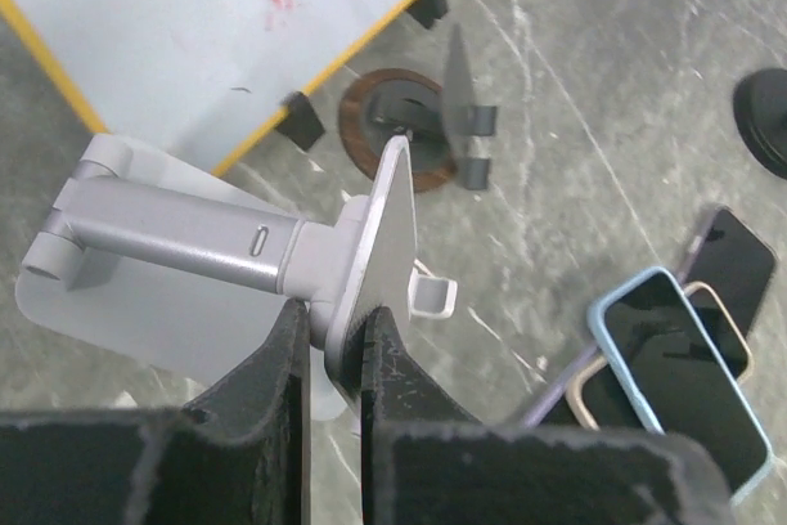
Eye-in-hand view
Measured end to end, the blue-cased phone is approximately 15.3 centimeters.
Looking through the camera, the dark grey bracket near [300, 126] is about 34.0 centimeters away.
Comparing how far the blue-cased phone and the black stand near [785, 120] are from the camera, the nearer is the blue-cased phone.
